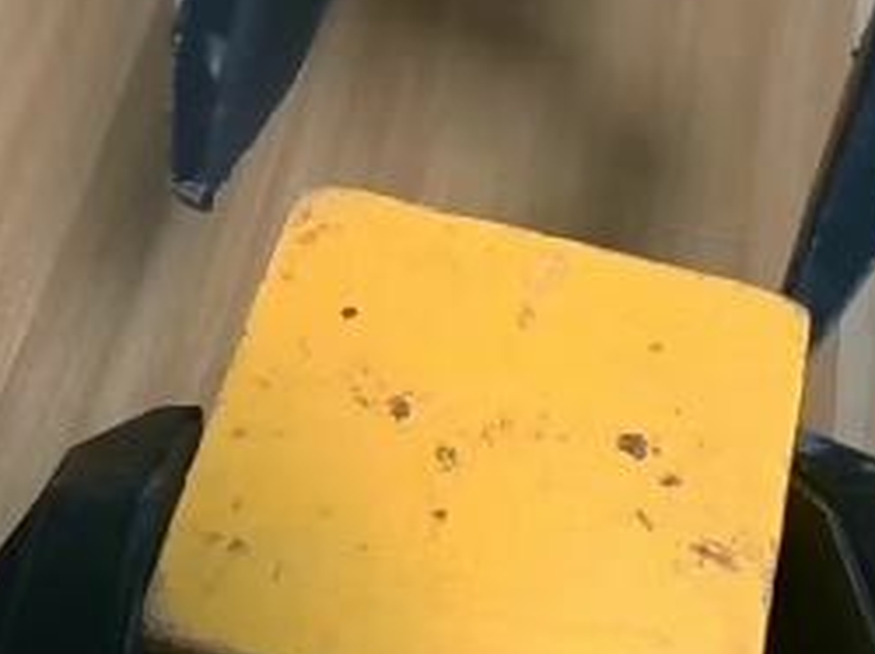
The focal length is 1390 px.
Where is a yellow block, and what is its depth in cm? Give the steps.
Location: (463, 582)
Edge pixels: (193, 472), (765, 609)
Size in pixels = √((765 - 193)² + (609 - 472)²) = 588 px
Actual size ≈ 4.0 cm
Distance = focal length × actual size / size in pixels = 1390 × 4.0 / 588 = 9.5 cm
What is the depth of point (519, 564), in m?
0.092
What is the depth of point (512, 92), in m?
0.274
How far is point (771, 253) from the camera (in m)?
0.263
